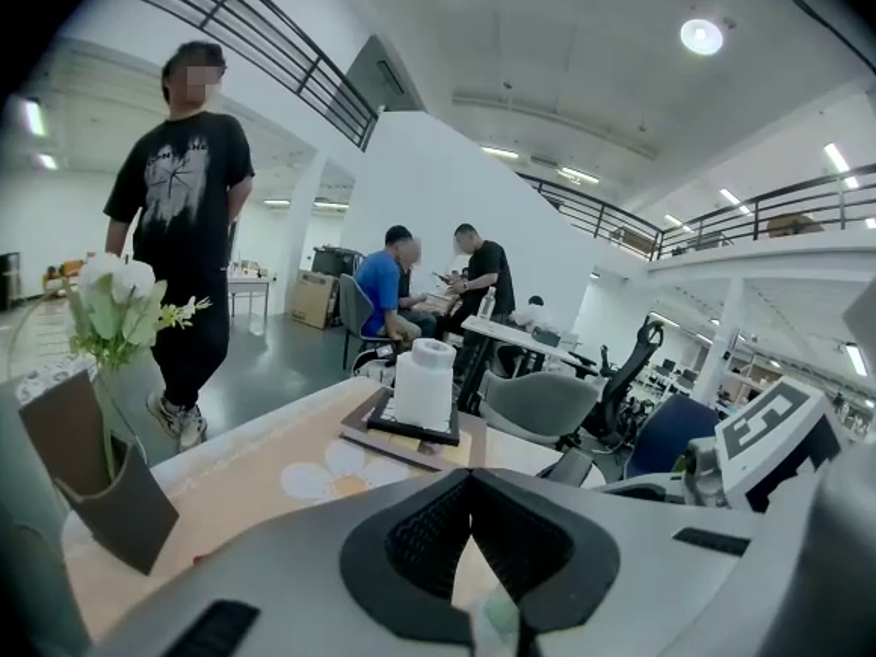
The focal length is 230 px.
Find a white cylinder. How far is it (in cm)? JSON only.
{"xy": [423, 373], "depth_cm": 34.3}
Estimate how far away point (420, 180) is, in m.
2.63
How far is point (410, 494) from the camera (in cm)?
7.7
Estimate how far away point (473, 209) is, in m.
2.69
